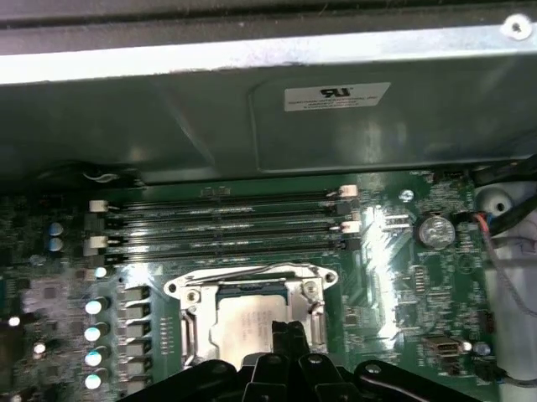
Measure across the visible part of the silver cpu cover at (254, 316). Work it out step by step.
Actual span ~ 8.2 cm
Opposite edges: (181, 322), (323, 311)
Span in pixels = sqrt((323 - 181)**2 + (322 - 311)**2) = 142 px
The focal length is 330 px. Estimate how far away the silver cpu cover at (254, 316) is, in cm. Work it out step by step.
Distance = focal length * actual span / span in pixels = 330 * 8.2 / 142 = 19.1 cm
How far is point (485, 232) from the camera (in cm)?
18.5
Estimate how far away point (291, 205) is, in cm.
20.3
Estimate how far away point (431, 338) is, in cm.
19.5
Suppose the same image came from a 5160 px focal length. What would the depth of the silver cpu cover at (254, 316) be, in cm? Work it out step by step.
Distance = focal length * actual span / span in pixels = 5160 * 8.2 / 142 = 298.0 cm
